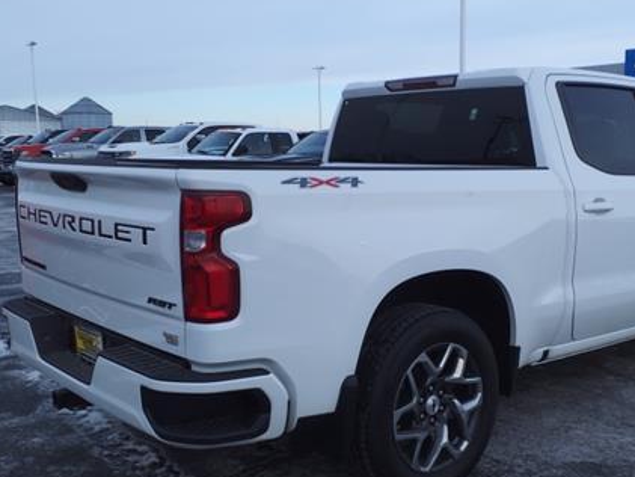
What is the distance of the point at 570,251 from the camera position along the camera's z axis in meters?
3.82

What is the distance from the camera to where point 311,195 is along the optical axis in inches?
113

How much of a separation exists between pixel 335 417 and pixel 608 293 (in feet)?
5.97

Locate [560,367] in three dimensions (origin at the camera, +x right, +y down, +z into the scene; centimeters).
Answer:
(168, 89, 526)

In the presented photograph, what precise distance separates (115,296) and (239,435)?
0.80 metres

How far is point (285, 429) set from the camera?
9.48ft

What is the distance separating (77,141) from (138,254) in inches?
1005

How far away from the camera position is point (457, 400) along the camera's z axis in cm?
345

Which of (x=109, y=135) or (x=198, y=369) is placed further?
(x=109, y=135)

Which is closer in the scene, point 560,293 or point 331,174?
point 331,174

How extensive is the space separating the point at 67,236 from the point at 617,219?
2.74 meters

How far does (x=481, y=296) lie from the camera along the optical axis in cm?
372

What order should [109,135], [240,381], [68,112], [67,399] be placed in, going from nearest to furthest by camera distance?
[240,381], [67,399], [109,135], [68,112]

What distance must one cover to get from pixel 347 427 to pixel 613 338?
6.34 feet

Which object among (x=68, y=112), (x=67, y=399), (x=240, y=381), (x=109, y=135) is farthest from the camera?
(x=68, y=112)

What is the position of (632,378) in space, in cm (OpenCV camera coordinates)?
(209, 93, 501)

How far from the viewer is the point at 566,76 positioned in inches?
162

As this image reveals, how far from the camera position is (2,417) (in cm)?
451

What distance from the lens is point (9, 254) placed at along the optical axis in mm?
10636

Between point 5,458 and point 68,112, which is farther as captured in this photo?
point 68,112

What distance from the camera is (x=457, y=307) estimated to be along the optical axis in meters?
3.74

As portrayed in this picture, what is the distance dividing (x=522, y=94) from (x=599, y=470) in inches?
74.9

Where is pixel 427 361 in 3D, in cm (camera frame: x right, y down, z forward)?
(47, 52, 328)
